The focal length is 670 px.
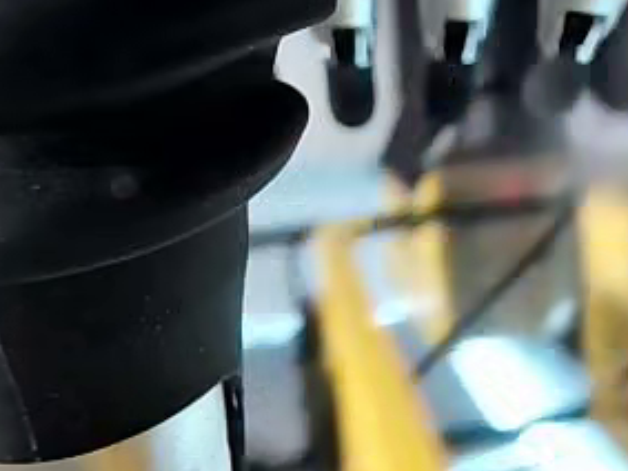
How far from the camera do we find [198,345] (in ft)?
0.286

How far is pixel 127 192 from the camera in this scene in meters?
0.061

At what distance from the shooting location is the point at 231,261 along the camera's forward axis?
0.083 meters

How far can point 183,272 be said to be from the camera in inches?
3.09

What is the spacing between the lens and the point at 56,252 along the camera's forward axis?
6.2 centimetres

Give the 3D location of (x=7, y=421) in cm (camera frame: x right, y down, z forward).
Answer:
(-3.5, 2.1, 8.0)

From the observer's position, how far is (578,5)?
0.137 m

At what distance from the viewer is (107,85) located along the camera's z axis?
55 mm

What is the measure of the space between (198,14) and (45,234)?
23 mm

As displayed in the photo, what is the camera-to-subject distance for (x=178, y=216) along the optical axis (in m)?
0.064

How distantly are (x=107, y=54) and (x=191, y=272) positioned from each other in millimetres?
32

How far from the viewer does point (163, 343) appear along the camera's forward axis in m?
0.084

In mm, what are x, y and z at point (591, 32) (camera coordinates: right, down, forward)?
(63, -46, 146)

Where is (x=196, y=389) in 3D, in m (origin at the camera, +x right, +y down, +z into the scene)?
(-0.015, 0.020, 0.091)
